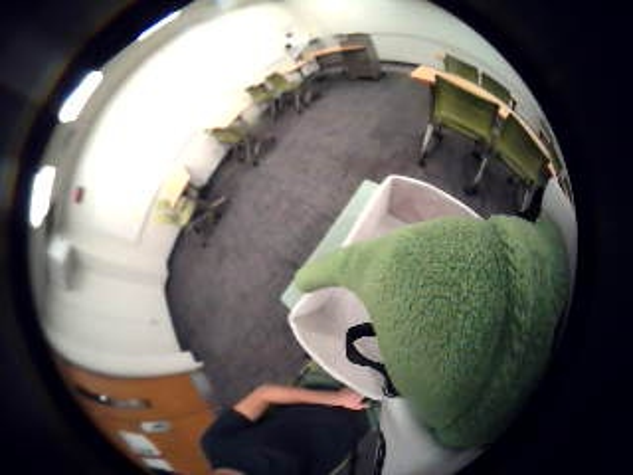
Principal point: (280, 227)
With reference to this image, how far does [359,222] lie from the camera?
0.29 m

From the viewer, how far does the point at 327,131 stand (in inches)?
68.85

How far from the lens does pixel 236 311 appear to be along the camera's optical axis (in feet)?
5.04

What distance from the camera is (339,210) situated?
131.5 cm

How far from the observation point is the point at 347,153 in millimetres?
1478

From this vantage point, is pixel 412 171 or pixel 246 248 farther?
pixel 246 248

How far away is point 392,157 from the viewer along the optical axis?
3.896 feet

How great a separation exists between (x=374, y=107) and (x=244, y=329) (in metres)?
3.14

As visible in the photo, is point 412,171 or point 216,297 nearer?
point 412,171

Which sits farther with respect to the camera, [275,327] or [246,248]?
[246,248]

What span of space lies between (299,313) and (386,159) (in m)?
1.58

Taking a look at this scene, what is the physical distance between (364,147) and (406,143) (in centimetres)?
45.0

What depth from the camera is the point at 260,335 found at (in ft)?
4.25

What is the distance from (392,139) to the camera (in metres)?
1.24

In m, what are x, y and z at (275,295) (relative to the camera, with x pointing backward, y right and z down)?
(-1.360, -0.049, 0.643)

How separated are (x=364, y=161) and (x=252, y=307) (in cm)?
186.9

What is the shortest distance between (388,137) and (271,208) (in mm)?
1535

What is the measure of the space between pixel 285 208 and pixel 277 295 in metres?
0.89

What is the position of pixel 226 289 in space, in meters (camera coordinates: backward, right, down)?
(-1.714, -0.661, 0.760)

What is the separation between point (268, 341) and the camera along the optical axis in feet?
4.05

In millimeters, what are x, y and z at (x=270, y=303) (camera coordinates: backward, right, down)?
(-1364, -106, 730)
